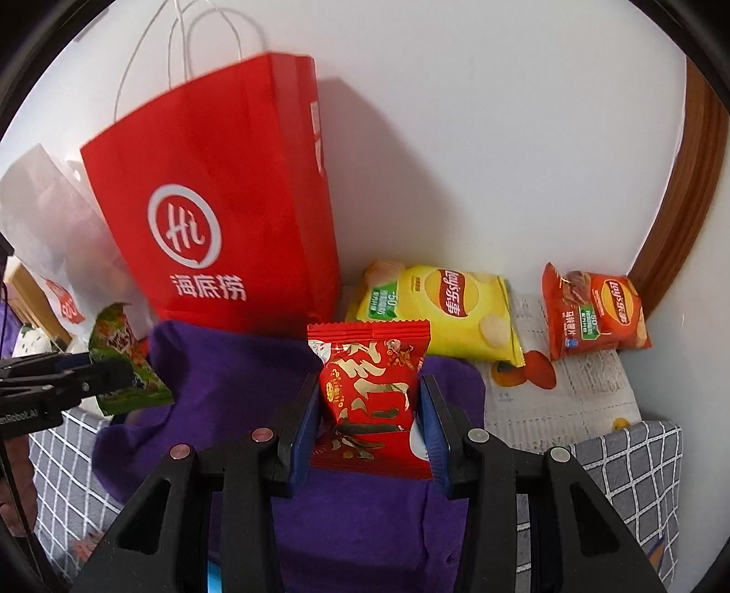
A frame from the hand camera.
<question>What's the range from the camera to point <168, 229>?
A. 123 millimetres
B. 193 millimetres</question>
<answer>B. 193 millimetres</answer>
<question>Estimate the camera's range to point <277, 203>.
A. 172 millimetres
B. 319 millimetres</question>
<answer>A. 172 millimetres</answer>
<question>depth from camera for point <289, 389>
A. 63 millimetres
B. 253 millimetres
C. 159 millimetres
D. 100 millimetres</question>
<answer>B. 253 millimetres</answer>
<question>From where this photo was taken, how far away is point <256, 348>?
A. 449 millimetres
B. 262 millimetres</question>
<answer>B. 262 millimetres</answer>
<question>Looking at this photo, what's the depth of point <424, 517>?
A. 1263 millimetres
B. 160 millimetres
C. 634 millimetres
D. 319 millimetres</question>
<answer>B. 160 millimetres</answer>
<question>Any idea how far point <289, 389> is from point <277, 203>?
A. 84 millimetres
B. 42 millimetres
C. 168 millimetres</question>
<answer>C. 168 millimetres</answer>
